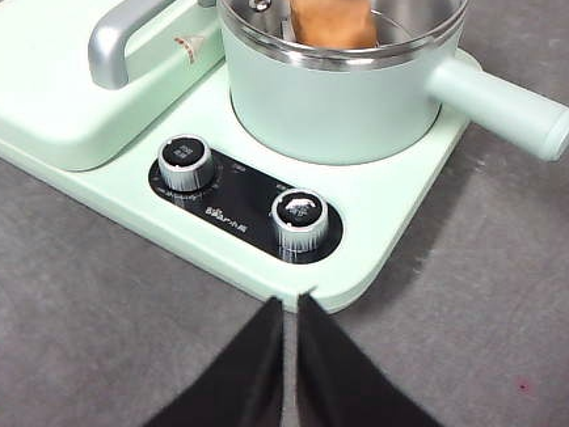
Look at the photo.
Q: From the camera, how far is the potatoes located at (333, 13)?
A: about 0.353 metres
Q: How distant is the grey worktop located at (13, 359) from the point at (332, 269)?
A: about 0.202 metres
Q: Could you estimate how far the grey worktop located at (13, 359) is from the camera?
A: about 0.368 metres
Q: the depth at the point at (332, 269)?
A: about 0.338 metres
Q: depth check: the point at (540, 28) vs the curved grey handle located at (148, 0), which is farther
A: the point at (540, 28)
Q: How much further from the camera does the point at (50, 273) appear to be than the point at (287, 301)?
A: about 0.066 metres
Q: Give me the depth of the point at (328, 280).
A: about 0.333 metres
